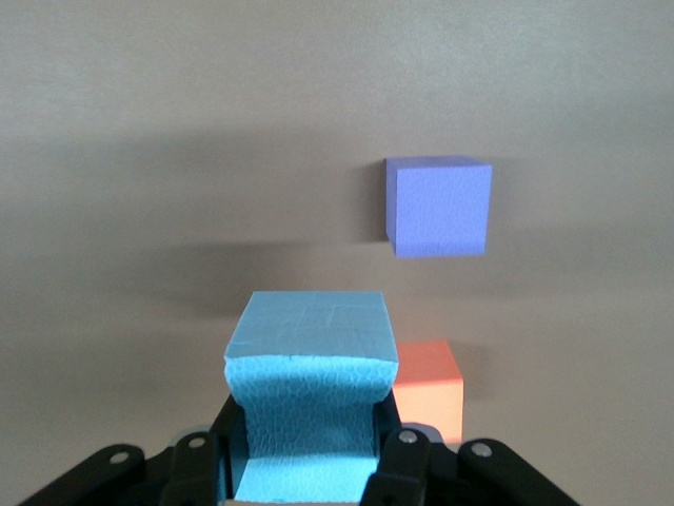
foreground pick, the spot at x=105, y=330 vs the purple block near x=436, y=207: The purple block near x=436, y=207
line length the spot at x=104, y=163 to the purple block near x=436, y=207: 250 mm
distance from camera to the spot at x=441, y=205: 259 mm
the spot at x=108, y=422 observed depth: 398 mm
